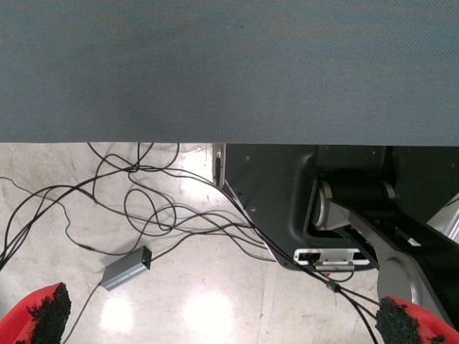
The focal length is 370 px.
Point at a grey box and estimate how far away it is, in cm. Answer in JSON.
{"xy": [126, 266], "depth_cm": 138.5}
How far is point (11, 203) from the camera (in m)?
1.319
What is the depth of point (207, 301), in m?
1.616
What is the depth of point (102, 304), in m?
1.644
